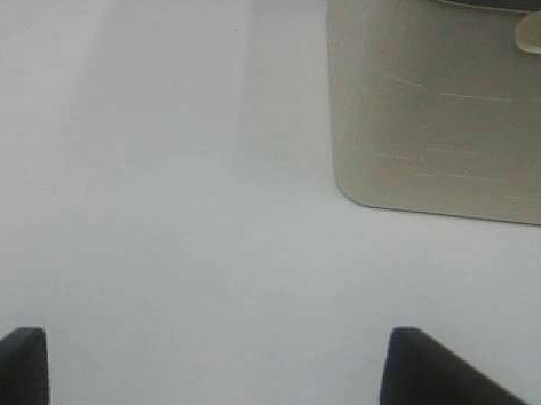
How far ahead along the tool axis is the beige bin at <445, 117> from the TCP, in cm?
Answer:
28.4
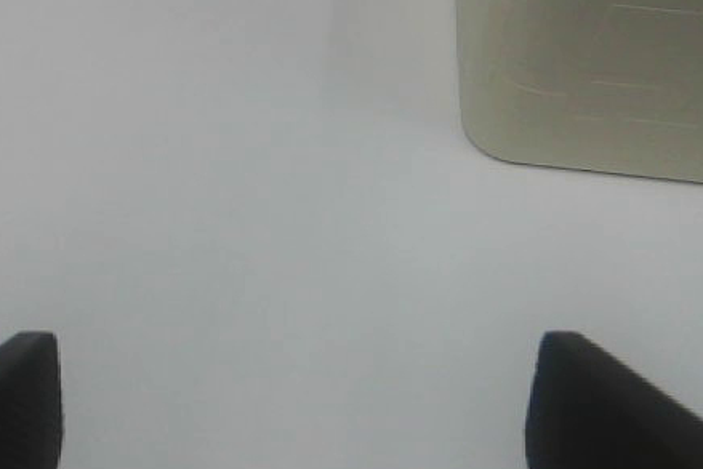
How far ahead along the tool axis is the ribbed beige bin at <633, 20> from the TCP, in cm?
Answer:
27.7
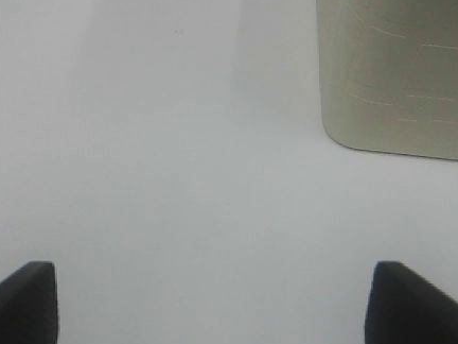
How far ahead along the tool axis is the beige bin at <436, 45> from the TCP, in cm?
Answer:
27.3
